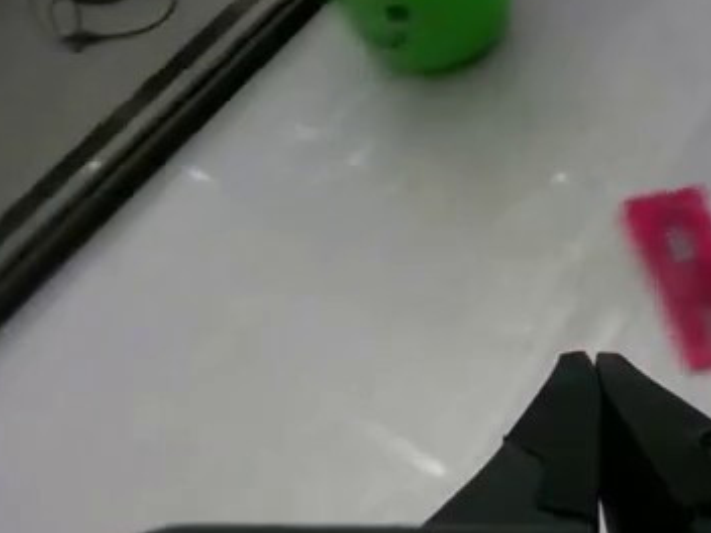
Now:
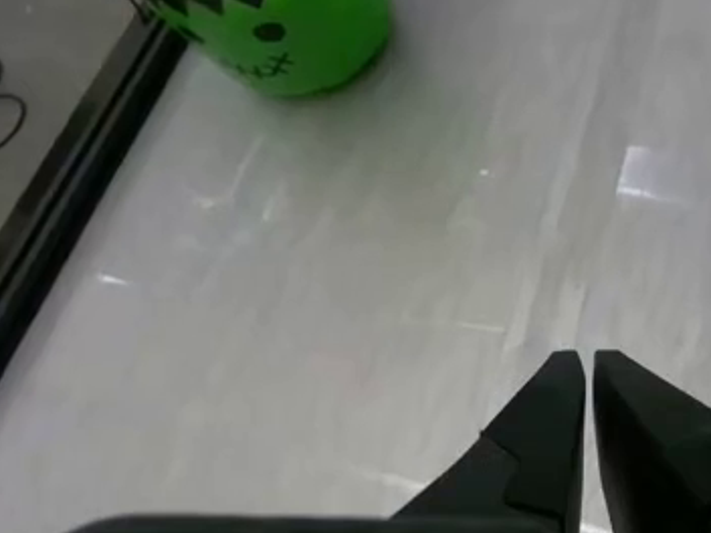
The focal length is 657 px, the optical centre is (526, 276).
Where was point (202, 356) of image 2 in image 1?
[263, 263]
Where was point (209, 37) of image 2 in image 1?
[349, 3]
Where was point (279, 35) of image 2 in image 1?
[404, 17]
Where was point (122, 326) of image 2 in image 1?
[207, 219]
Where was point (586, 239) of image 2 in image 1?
[609, 263]
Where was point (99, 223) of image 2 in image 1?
[214, 129]
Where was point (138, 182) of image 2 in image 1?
[255, 104]
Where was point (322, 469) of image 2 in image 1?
[330, 385]
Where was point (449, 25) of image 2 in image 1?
[553, 43]
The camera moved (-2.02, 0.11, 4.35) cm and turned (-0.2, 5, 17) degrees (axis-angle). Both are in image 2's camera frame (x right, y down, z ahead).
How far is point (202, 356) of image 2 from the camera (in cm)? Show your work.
In image 1: (263, 263)
Lens distortion: small
Corrected for the turn = (263, 263) rotated by (0.2, -5, -17) degrees = (203, 349)
Parallax in y = 349 - 356 = -7 px, too small to triangulate
Estimated depth ≈ 34.5 cm
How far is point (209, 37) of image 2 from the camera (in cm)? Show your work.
In image 1: (349, 3)
Lens distortion: small
Corrected for the turn = (349, 3) rotated by (0.2, -5, -17) degrees = (210, 66)
Parallax in y = 66 - 37 = 29 px
Pixels from centre = 66 - 276 = -210 px
Depth = (focal length · move down - pixels from centre · move ahead) / parallax = (657 · 0.11 - (-210) · 4.35) / 29 = (72.27 - (-913.5)) / 29 = 985.77 / 29 = 34.0 cm
